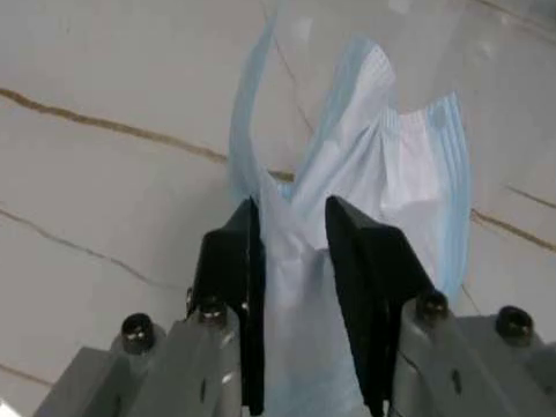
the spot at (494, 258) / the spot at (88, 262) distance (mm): 196
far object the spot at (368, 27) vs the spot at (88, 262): spot at (368, 27)
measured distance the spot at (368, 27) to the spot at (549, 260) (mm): 179
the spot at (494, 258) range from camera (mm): 200
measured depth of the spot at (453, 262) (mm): 186
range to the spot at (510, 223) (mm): 219
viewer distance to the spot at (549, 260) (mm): 210
